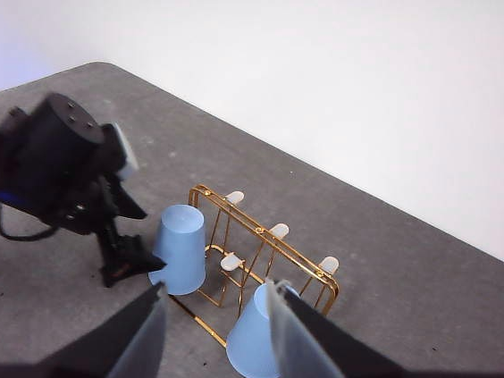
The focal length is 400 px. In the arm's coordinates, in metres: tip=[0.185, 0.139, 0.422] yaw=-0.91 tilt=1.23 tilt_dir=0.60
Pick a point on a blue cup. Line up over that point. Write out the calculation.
Blue cup: at (179, 245)
Spot straight below the gripper: below the picture
Offset right in the picture ≈ -0.010 m
Offset up in the picture ≈ 0.281 m
Picture right, in the arm's axes = (cos(yaw), sin(yaw)) = (cos(-0.91), sin(-0.91)) = (0.614, -0.790)
Picture up, in the arm's axes = (-sin(yaw), cos(yaw)) = (0.790, 0.614)
Move = offset right × picture right + offset up × picture up = -0.010 × (0.614, -0.790) + 0.281 × (0.790, 0.614) = (0.216, 0.180) m
Goal = tip + move = (0.185, 0.139) + (0.216, 0.180) = (0.401, 0.319) m
Length of the move = √(0.216² + 0.180²) = 0.281 m
Lined up before moving (within 0.02 m)? 0.281 ≥ 0.02, so no
